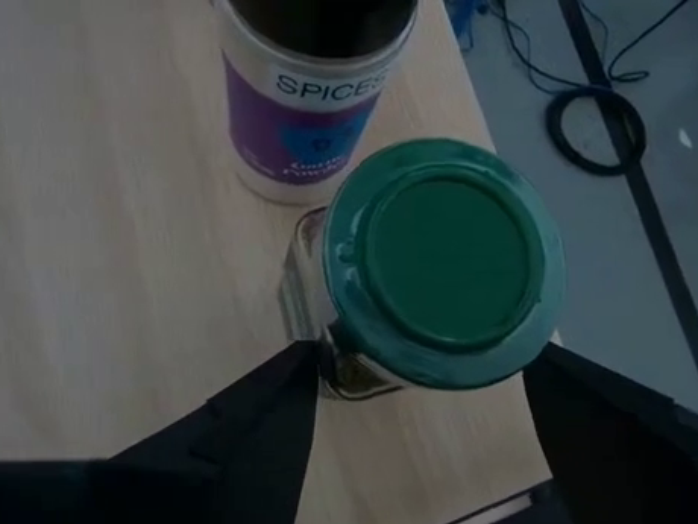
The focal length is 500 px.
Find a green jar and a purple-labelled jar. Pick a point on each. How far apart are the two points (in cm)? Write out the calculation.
Green jar: pixel (424, 281), depth: about 8.1 cm
Purple-labelled jar: pixel (313, 50), depth: about 10.8 cm
Offset in the image plane: about 5.5 cm
Depth offset = 10.8 - 8.1 = 2.7 cm
Distance = sqrt(offset in the image plane^2 + depth offset^2) = sqrt(5.5^2 + 2.7^2) = 6.1 cm
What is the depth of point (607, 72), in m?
1.510
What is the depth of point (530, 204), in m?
0.087
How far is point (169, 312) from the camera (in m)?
0.318
